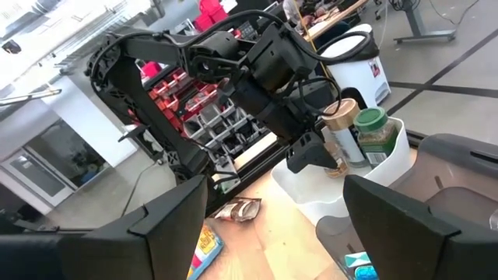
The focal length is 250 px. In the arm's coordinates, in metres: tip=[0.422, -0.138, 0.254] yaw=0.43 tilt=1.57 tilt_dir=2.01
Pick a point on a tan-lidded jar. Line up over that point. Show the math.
Tan-lidded jar: pixel (341, 134)
Going straight down, the gripper lands: below the image
Error right in the image: about 0.069 m
Error up in the image: about 0.293 m
Image right, in the arm's axes = (cos(yaw), sin(yaw)) = (cos(0.43), sin(0.43)) = (0.909, 0.417)
Image up, in the arm's axes = (-sin(yaw), cos(yaw)) = (-0.417, 0.909)
Move = error right * image right + error up * image up = 0.069 * (0.909, 0.417) + 0.293 * (-0.417, 0.909) = (-0.059, 0.295) m
New position = tip + move = (0.422, -0.138) + (-0.059, 0.295) = (0.363, 0.157) m
Length of the move = sqrt((-0.059)^2 + 0.295^2) = 0.301 m
Lined up before the move (within 0.02 m)? 0.301 >= 0.02, so no
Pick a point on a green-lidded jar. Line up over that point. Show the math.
Green-lidded jar: pixel (377, 136)
Going straight down, the gripper lands: below the image
Error right in the image: about 0.103 m
Error up in the image: about 0.235 m
Image right, in the arm's axes = (cos(yaw), sin(yaw)) = (cos(0.43), sin(0.43)) = (0.909, 0.417)
Image up, in the arm's axes = (-sin(yaw), cos(yaw)) = (-0.417, 0.909)
Move = error right * image right + error up * image up = 0.103 * (0.909, 0.417) + 0.235 * (-0.417, 0.909) = (-0.004, 0.257) m
New position = tip + move = (0.422, -0.138) + (-0.004, 0.257) = (0.418, 0.119) m
Length of the move = sqrt((-0.004)^2 + 0.257^2) = 0.257 m
Lined up before the move (within 0.02 m)? 0.257 >= 0.02, so no
